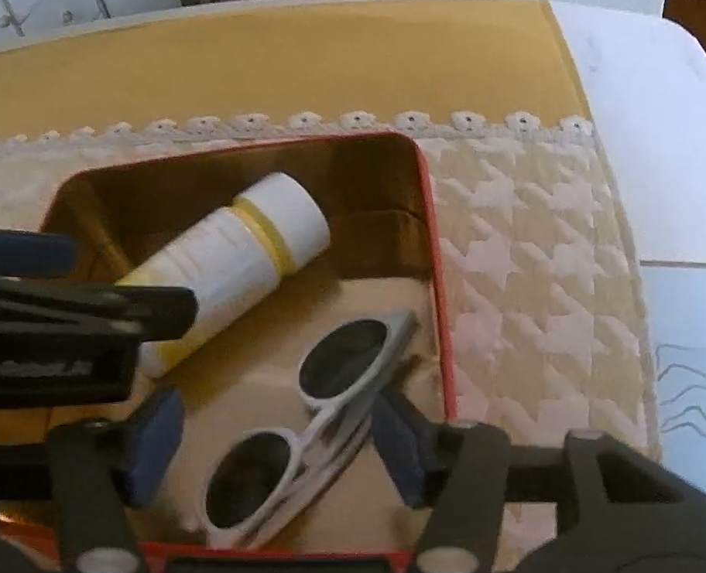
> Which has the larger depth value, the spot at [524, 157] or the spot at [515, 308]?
Between the spot at [524, 157] and the spot at [515, 308], the more distant from the lens is the spot at [524, 157].
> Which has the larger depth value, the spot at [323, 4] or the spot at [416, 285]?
Between the spot at [323, 4] and the spot at [416, 285], the more distant from the lens is the spot at [323, 4].
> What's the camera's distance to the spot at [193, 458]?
From where the picture was taken, the spot at [193, 458] is about 0.236 meters away.
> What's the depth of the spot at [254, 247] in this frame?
The spot at [254, 247] has a depth from the camera of 0.243 meters.
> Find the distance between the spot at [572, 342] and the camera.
The z-distance from the camera to the spot at [572, 342] is 0.249 meters.
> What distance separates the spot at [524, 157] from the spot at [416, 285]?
The direct distance between the spot at [524, 157] and the spot at [416, 285] works out to 0.111 meters.
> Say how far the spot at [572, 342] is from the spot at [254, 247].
The direct distance between the spot at [572, 342] and the spot at [254, 247] works out to 0.149 meters.
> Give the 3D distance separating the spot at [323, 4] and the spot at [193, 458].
Taking depth into account, the spot at [323, 4] and the spot at [193, 458] are 0.392 meters apart.
